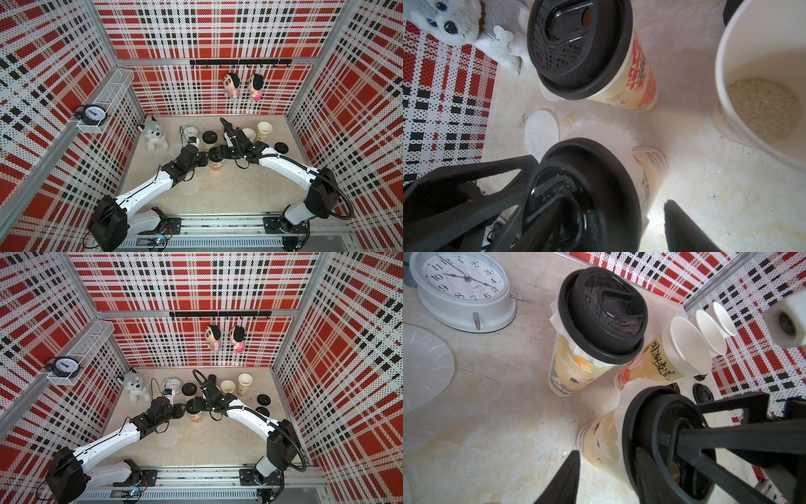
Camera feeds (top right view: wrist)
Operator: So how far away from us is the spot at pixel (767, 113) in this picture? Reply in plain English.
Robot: The camera sees the spot at pixel (767, 113) at a depth of 14.3cm.
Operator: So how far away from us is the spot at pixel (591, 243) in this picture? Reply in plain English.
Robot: The camera sees the spot at pixel (591, 243) at a depth of 8.3cm.
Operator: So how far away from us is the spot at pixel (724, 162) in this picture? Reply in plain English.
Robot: The camera sees the spot at pixel (724, 162) at a depth of 20.1cm.
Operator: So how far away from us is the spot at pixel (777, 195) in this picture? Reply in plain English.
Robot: The camera sees the spot at pixel (777, 195) at a depth of 17.3cm.
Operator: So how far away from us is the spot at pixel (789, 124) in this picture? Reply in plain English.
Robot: The camera sees the spot at pixel (789, 124) at a depth of 13.3cm.
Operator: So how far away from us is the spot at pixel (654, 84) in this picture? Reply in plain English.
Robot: The camera sees the spot at pixel (654, 84) at a depth of 20.5cm.
